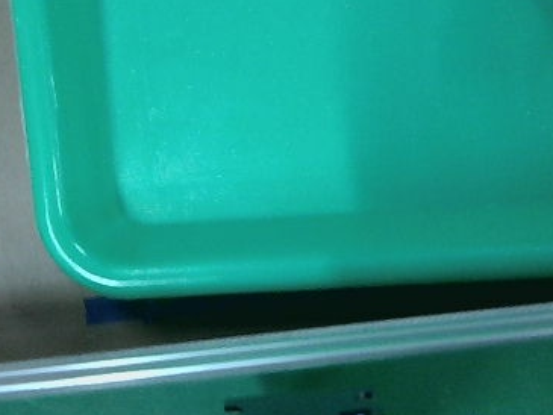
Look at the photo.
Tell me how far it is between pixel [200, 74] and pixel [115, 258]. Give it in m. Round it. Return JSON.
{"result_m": 0.07}

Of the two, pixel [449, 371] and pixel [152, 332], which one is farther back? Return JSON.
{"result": "pixel [152, 332]"}

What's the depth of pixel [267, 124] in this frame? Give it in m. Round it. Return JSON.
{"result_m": 0.24}

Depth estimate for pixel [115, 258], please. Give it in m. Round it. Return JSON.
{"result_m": 0.23}

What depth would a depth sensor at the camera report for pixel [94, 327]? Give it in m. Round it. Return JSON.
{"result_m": 0.26}

